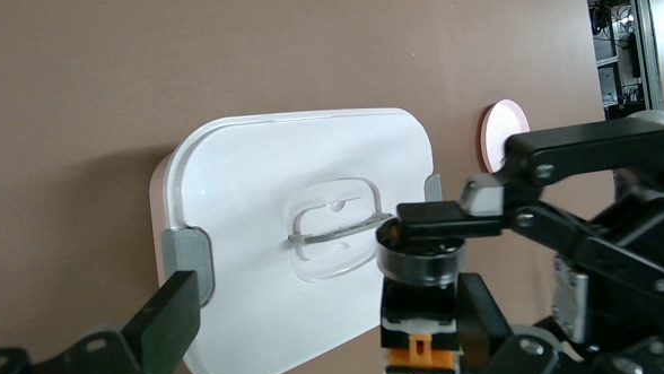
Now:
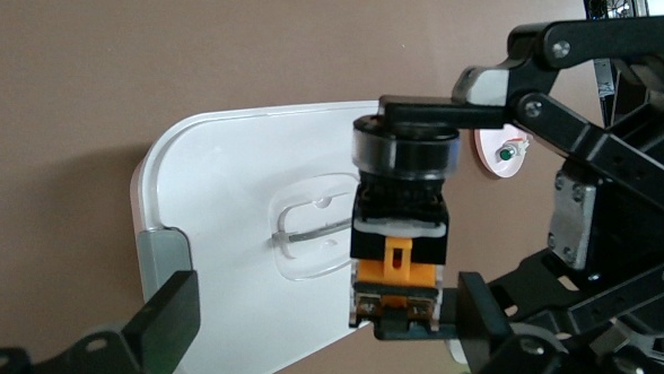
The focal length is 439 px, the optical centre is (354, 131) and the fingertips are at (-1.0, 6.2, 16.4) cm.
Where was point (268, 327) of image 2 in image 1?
[284, 325]
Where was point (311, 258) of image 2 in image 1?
[324, 260]
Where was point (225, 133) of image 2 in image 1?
[245, 138]
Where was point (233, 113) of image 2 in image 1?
[252, 118]
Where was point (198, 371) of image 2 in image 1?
[216, 366]
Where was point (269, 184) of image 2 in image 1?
[285, 187]
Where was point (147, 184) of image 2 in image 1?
[172, 185]
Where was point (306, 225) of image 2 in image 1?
[321, 228]
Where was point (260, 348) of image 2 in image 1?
[276, 346]
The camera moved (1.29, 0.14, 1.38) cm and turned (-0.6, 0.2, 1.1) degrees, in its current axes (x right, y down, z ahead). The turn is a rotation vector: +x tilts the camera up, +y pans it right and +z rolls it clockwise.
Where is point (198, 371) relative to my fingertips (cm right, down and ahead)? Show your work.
Same point in image 1: (216, 366)
Lens distortion: small
Without the rotation = (216, 366) rotated by (0.6, -0.2, -1.1) degrees = (220, 363)
Parallax in x = 220 - 198 = 22 px
Pixels from centre = 220 - 354 = -134 px
Depth = (focal length * move right - pixels from centre * move ahead) / parallax = (439 * 1.29 - (-134) * 1.38) / 22 = (566.31 - (-184.92)) / 22 = 751.23 / 22 = 34.1 cm
Right of the camera: about -12.3 cm
Down from the camera: about 18.8 cm
From the fingertips = (right, down, depth) - fingertips = (-12.3, 18.8, 34.1) - (-1.0, 6.2, 16.4) = (-11.3, 12.6, 17.7) cm
If I closed now, would that point be between the fingertips? no
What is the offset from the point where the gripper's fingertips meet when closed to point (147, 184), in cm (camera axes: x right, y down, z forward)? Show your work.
Same point in image 1: (172, 185)
Lens distortion: small
Without the rotation = (172, 185) rotated by (0.6, -0.2, -1.1) degrees = (171, 184)
Parallax in x = 171 - 147 = 24 px
Pixels from centre = 171 - 354 = -183 px
Depth = (focal length * move right - pixels from centre * move ahead) / parallax = (439 * 1.29 - (-183) * 1.38) / 24 = (566.31 - (-252.54)) / 24 = 818.85 / 24 = 34.1 cm
Right of the camera = (x - centre x) * depth / focal length = (147 - 354) * 34.1 / 439 = -16.1 cm
Down from the camera = (y - centre y) * depth / focal length = (184 - 131) * 34.1 / 439 = 4.1 cm
From the fingertips = (right, down, depth) - fingertips = (-16.1, 4.1, 34.1) - (-1.0, 6.2, 16.4) = (-15.1, -2.1, 17.7) cm
If I closed now, would that point be between the fingertips? no
